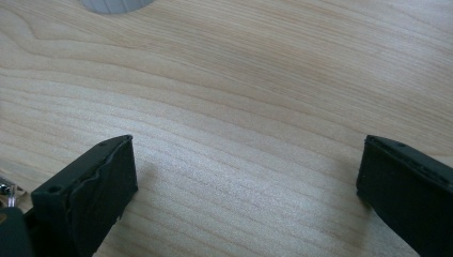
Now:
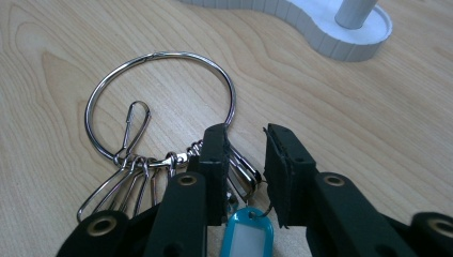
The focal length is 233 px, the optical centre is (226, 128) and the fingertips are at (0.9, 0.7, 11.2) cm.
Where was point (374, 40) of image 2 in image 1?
out of view
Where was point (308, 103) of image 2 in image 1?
[87, 72]
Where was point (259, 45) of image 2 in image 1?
[23, 29]
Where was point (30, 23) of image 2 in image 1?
out of view
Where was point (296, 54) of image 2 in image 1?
[71, 23]
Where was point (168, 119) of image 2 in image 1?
out of view
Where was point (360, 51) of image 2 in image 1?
out of view
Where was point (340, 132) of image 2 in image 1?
[126, 89]
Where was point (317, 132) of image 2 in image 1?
[99, 99]
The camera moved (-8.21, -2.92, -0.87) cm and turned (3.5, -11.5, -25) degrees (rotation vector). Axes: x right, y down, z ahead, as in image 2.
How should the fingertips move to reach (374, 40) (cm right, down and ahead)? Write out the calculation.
Same point in image 1: out of view, so can't triangulate
Depth ≈ 15.7 cm
Right of the camera = (x − centre x) × depth / focal length = (374 − 226) × 15.7 / 233 = 10.0 cm
Down from the camera = (y − centre y) × depth / focal length = (40 − 128) × 15.7 / 233 = -5.9 cm
From the fingertips = (right, down, depth) − fingertips = (10.0, -5.9, 15.7) − (0.9, 0.7, 11.2) = (9.1, -6.6, 4.5) cm
Is that point where the fingertips would close? no
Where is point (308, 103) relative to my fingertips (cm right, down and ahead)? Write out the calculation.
Same point in image 1: (87, 72)
Lens distortion: small
With the camera's turn undone = (87, 72) rotated by (-3.5, 11.5, 25) degrees = (174, 52)
Parallax in x = 174 − 308 = -134 px
Pixels from centre = 174 − 226 = -52 px
Depth = (focal length × move right − pixels from centre × move ahead) / parallax = (233 × (-8.21) − (-52) × (-0.87)) / (-134) = (-1912.93 − 45.24) / (-134) = -1958.17 / (-134) = 14.6 cm
Right of the camera = (x − centre x) × depth / focal length = (308 − 226) × 14.6 / 233 = 5.1 cm
Down from the camera = (y − centre y) × depth / focal length = (103 − 128) × 14.6 / 233 = -1.6 cm
From the fingertips = (right, down, depth) − fingertips = (5.1, -1.6, 14.6) − (0.9, 0.7, 11.2) = (4.2, -2.3, 3.4) cm
Is that point where the fingertips would close? no
